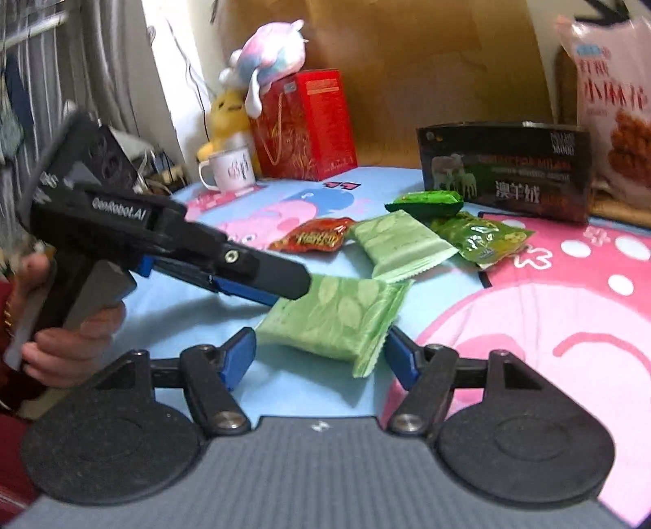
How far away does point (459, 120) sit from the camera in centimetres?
40.4

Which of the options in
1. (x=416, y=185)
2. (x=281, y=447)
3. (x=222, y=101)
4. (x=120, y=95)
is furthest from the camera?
(x=120, y=95)

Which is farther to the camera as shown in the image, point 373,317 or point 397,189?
point 397,189

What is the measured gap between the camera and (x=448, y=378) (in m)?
0.07

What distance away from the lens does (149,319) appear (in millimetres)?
248

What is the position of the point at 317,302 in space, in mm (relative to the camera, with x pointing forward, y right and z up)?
(152, 0, -21)

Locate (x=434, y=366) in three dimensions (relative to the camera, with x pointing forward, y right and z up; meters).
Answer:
(0.081, 0.035, -0.031)

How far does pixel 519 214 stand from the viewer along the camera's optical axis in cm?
24.9

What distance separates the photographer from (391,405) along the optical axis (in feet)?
0.42

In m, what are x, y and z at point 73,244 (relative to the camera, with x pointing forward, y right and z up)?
(0.127, -0.134, 0.009)

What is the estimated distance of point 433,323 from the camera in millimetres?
167

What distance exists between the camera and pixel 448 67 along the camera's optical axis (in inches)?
14.13

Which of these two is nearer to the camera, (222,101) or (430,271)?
(430,271)

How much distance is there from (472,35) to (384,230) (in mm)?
345

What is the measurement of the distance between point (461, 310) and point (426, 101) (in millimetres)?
395

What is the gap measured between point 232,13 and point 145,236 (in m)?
0.78

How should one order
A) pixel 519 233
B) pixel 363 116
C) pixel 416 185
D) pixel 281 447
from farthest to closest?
pixel 363 116 → pixel 416 185 → pixel 519 233 → pixel 281 447

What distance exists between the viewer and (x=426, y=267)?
0.20 metres

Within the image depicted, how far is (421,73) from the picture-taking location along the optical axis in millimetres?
396

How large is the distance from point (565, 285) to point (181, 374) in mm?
223

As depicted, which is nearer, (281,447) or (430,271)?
(281,447)

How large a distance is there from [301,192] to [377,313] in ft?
1.17

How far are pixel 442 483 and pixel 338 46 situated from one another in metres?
0.61
